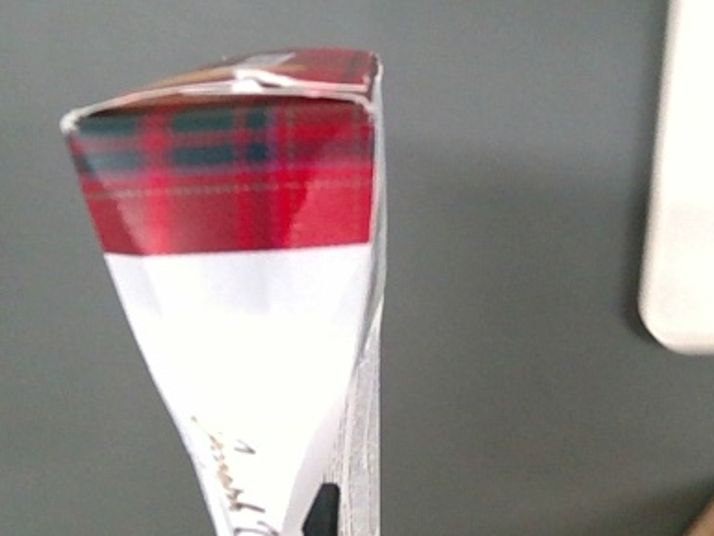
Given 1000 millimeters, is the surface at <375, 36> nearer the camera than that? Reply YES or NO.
YES
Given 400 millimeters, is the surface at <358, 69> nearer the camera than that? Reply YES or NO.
YES
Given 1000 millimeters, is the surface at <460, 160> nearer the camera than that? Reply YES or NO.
YES
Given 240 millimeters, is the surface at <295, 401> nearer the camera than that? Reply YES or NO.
YES
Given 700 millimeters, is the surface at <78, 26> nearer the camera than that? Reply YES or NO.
YES
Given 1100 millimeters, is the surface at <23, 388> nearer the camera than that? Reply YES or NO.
YES
